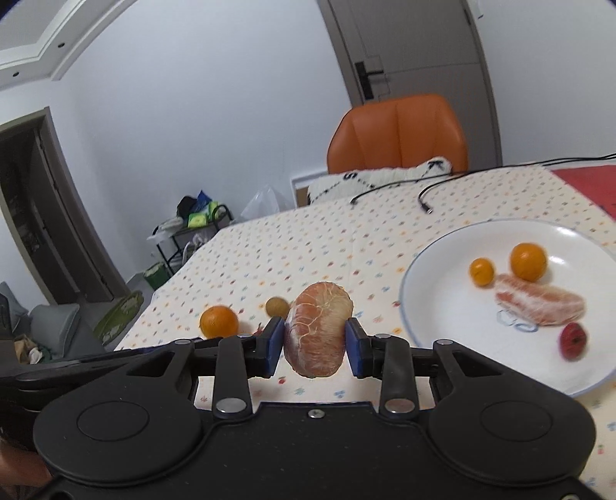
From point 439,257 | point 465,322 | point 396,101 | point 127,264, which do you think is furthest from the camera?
point 127,264

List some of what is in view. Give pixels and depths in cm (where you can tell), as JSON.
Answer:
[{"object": "white plate", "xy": [443, 334]}, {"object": "matching peeled segment", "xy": [539, 304], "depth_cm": 16.9}, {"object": "little red fruit", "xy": [573, 340]}]

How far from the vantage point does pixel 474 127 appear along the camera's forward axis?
4.729ft

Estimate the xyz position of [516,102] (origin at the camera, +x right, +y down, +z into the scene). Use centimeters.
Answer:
(103.0, -78.2, 105.7)

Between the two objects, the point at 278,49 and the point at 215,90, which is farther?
the point at 215,90

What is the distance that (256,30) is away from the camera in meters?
1.335

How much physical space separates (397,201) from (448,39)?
1498 millimetres

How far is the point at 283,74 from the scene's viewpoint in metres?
1.479

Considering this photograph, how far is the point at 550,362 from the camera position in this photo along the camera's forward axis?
14.3 cm

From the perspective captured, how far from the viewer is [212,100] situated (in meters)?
1.601

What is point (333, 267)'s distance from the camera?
355 millimetres

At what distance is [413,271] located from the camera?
23.8 cm

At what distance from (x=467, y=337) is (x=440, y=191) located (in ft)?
1.085

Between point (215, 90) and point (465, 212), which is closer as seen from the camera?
point (465, 212)

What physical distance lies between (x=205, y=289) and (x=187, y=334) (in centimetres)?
9.8

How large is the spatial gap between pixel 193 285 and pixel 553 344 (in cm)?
46.4

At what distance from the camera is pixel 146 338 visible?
334 millimetres

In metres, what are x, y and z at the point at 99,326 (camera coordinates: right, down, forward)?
(-1.985, 0.665, 2.012)
